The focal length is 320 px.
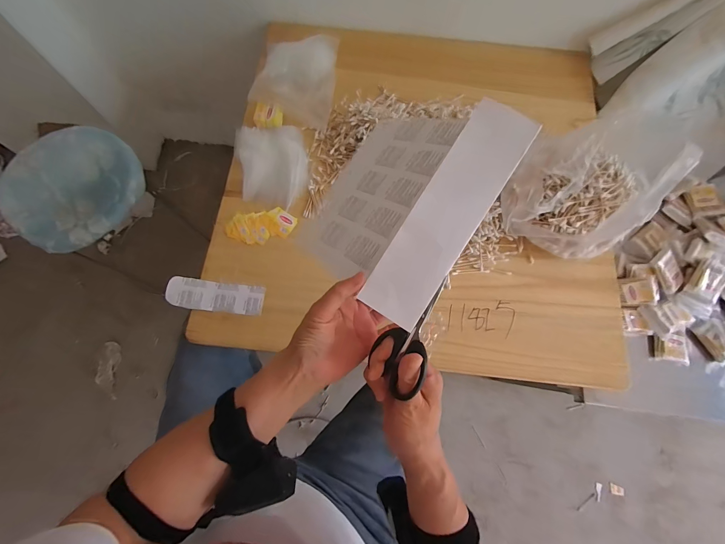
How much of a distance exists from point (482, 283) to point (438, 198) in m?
0.35

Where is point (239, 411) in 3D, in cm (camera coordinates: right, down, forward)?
(-11.6, 13.1, 30.4)

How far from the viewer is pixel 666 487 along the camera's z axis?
3.020 feet

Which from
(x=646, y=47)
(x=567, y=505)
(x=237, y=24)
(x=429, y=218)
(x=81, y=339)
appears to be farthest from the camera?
(x=237, y=24)

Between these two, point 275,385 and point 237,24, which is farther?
point 237,24

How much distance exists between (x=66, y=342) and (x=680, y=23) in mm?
1733

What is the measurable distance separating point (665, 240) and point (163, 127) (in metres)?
1.46

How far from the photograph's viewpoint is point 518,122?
0.930 ft

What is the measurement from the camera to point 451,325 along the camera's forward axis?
57.5 cm

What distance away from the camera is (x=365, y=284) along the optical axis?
11.69 inches

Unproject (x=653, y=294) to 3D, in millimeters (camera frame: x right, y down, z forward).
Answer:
(547, 42, 608)

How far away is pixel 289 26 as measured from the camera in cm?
82.3

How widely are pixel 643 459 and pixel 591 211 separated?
880 millimetres

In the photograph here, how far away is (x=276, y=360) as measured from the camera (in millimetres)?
320

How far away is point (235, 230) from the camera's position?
2.011 ft

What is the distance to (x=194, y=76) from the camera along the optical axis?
1134mm

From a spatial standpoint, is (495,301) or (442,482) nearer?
(442,482)

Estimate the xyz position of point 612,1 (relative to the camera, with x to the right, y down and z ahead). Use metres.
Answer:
(0.602, -0.652, 0.779)

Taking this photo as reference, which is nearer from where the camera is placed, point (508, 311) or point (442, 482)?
point (442, 482)

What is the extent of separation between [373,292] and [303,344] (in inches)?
3.28

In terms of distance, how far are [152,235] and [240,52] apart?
0.74m

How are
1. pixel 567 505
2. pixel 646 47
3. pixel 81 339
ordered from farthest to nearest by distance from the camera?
pixel 81 339, pixel 567 505, pixel 646 47

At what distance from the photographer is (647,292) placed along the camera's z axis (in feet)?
1.99
